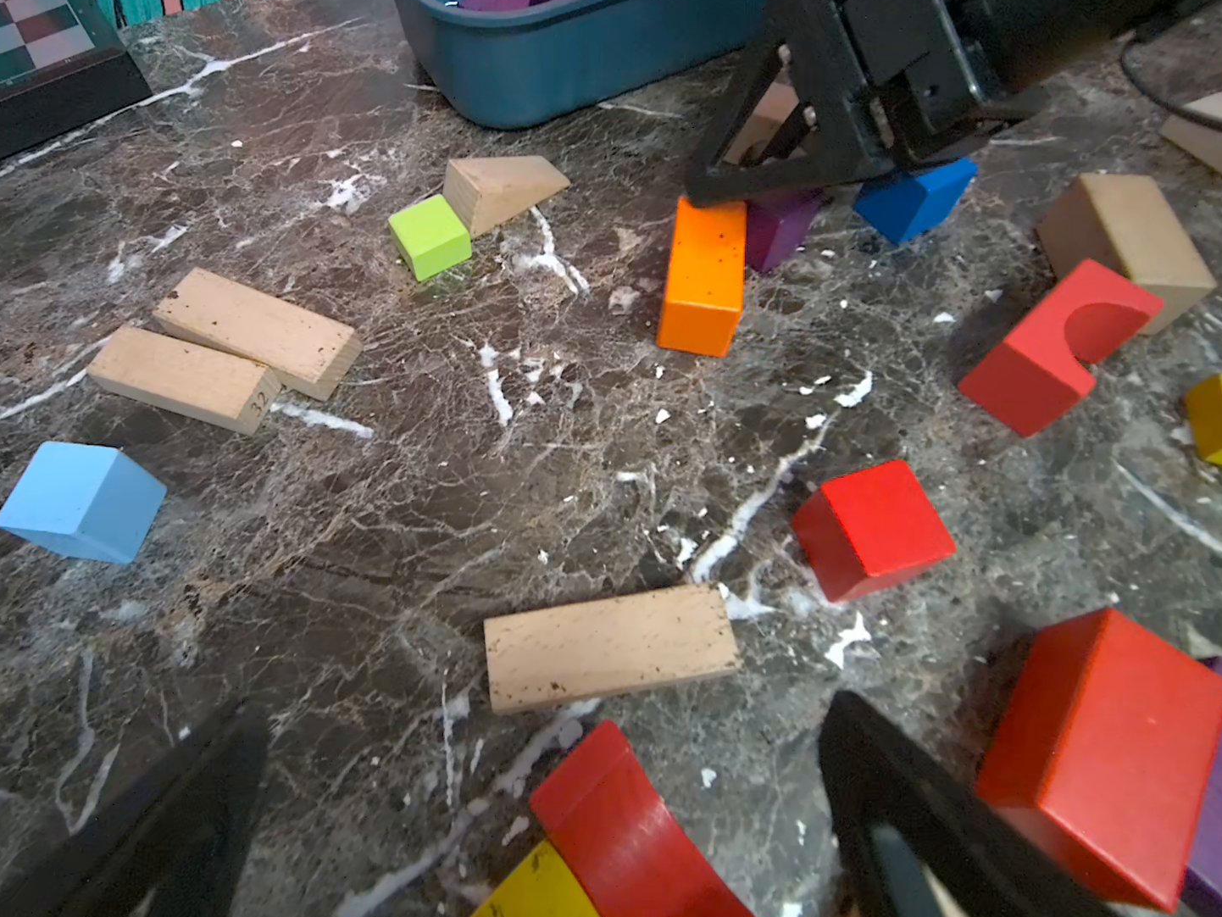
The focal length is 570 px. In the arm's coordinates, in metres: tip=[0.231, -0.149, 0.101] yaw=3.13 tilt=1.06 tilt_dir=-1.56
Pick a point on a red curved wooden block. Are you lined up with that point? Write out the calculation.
Red curved wooden block: pixel (619, 823)
Where the gripper would land if lowered straight down: (552, 761)
Offset right in the image: about 0.017 m
Offset up in the image: about -0.014 m
Image right, in the arm's axes = (cos(yaw), sin(yaw)) = (cos(3.13), sin(3.13)) = (-1.000, 0.012)
Image up, in the arm's axes = (-sin(yaw), cos(yaw)) = (-0.012, -1.000)
Move = offset right * image right + offset up * image up = 0.017 * (-1.000, 0.012) + (-0.014) * (-0.012, -1.000) = (-0.017, 0.014) m
Goal = tip + move = (0.231, -0.149) + (-0.017, 0.014) = (0.214, -0.135) m
Distance to move = sqrt((-0.017)^2 + 0.014^2) = 0.022 m
Lined up (within 0.02 m)? 0.022 >= 0.02, so no
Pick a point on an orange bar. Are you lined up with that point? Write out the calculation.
Orange bar: pixel (703, 280)
Where the gripper would land if lowered straight down: (552, 761)
Offset right in the image: about 0.063 m
Offset up in the image: about 0.151 m
Image right, in the arm's axes = (cos(yaw), sin(yaw)) = (cos(3.13), sin(3.13)) = (-1.000, 0.012)
Image up, in the arm's axes = (-sin(yaw), cos(yaw)) = (-0.012, -1.000)
Move = offset right * image right + offset up * image up = 0.063 * (-1.000, 0.012) + 0.151 * (-0.012, -1.000) = (-0.065, -0.150) m
Goal = tip + move = (0.231, -0.149) + (-0.065, -0.150) = (0.166, -0.299) m
Distance to move = sqrt((-0.065)^2 + (-0.150)^2) = 0.163 m
Lined up (within 0.02 m)? 0.163 >= 0.02, so no
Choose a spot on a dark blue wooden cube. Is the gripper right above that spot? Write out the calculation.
Dark blue wooden cube: pixel (911, 196)
Where the gripper would land if lowered straight down: (552, 761)
Offset right in the image: about 0.162 m
Offset up in the image: about 0.197 m
Image right, in the arm's axes = (cos(yaw), sin(yaw)) = (cos(3.13), sin(3.13)) = (-1.000, 0.012)
Image up, in the arm's axes = (-sin(yaw), cos(yaw)) = (-0.012, -1.000)
Move = offset right * image right + offset up * image up = 0.162 * (-1.000, 0.012) + 0.197 * (-0.012, -1.000) = (-0.164, -0.195) m
Goal = tip + move = (0.231, -0.149) + (-0.164, -0.195) = (0.067, -0.344) m
Distance to move = sqrt((-0.164)^2 + (-0.195)^2) = 0.255 m
Lined up (within 0.02 m)? 0.255 >= 0.02, so no
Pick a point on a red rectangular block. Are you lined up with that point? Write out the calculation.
Red rectangular block: pixel (1106, 751)
Where the gripper would land if lowered straight down: (552, 761)
Offset right in the image: about 0.138 m
Offset up in the image: about 0.000 m
Image right, in the arm's axes = (cos(yaw), sin(yaw)) = (cos(3.13), sin(3.13)) = (-1.000, 0.012)
Image up, in the arm's axes = (-sin(yaw), cos(yaw)) = (-0.012, -1.000)
Move = offset right * image right + offset up * image up = 0.138 * (-1.000, 0.012) + 0.000 * (-0.012, -1.000) = (-0.138, 0.002) m
Goal = tip + move = (0.231, -0.149) + (-0.138, 0.002) = (0.093, -0.147) m
Distance to move = sqrt((-0.138)^2 + 0.002^2) = 0.138 m
Lined up (within 0.02 m)? 0.138 >= 0.02, so no
